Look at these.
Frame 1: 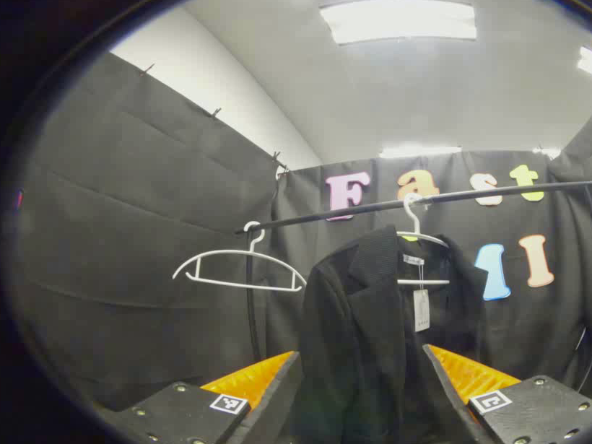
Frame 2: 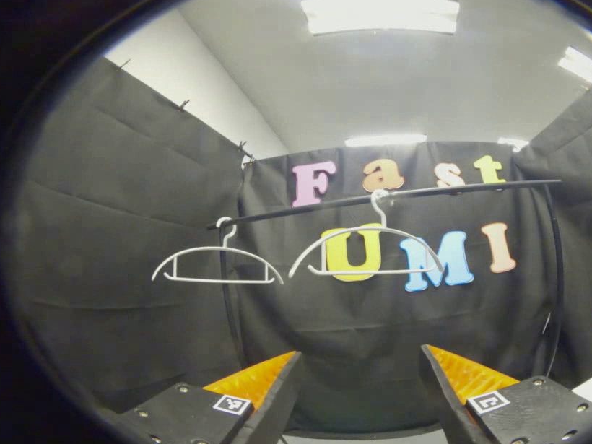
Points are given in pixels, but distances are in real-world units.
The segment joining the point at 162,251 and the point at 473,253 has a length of 1.439 meters.
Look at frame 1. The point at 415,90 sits 1.720 meters from the camera.
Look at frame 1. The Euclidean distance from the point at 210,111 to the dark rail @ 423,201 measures 1.418 meters.
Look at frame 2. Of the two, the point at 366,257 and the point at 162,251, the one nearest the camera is the point at 162,251.
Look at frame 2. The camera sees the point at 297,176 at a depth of 1.461 meters.
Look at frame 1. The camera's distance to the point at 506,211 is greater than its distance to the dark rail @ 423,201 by 0.337 meters.
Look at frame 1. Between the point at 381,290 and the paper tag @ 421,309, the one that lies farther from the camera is the paper tag @ 421,309.
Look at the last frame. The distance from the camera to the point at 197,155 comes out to 1.238 meters.
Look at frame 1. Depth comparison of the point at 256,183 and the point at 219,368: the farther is the point at 256,183.
